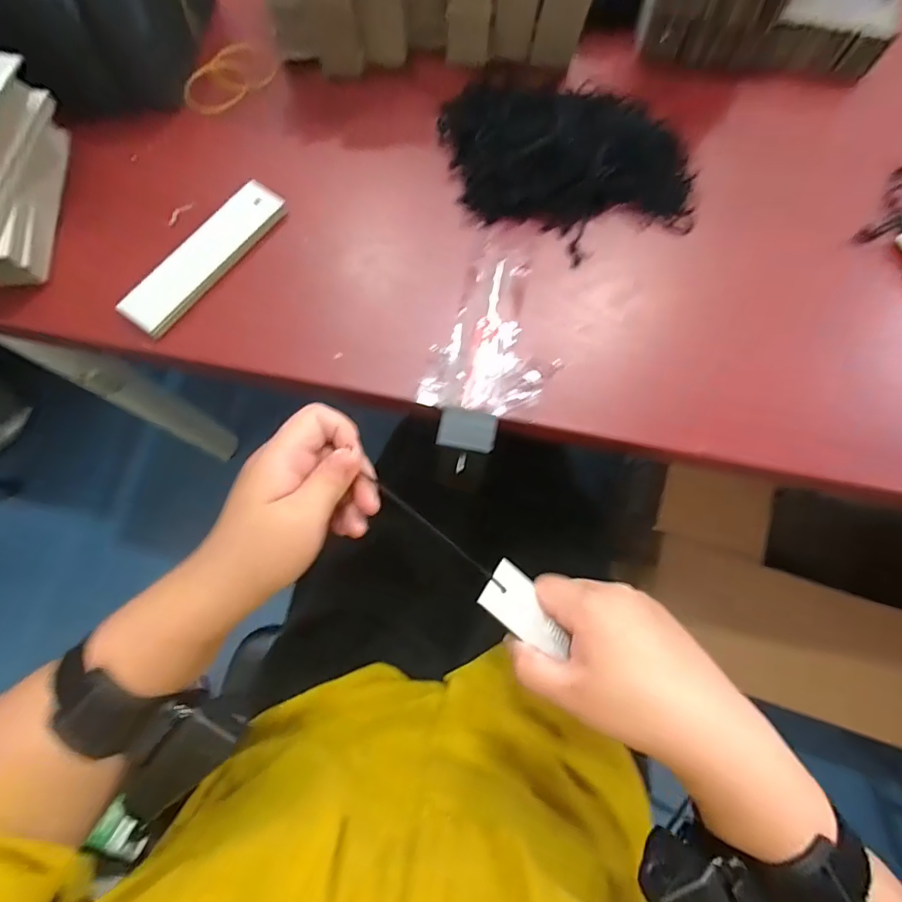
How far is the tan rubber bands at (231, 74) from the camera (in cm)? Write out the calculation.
Edges: (184, 104), (267, 52)
Actual span ≈ 7.7 cm
Apparent span = sqrt((267 - 184)^2 + (104 - 52)^2) = 98 px
Focal length ≈ 480 px
Depth = focal length * actual span / apparent span = 480 * 7.7 / 98 = 37.7 cm
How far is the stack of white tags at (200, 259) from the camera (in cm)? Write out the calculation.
Edges: (134, 325), (271, 191)
Actual span ≈ 13.0 cm
Apparent span = sqrt((271 - 134)^2 + (325 - 191)^2) = 192 px
Depth = focal length * actual span / apparent span = 480 * 13.0 / 192 = 32.5 cm
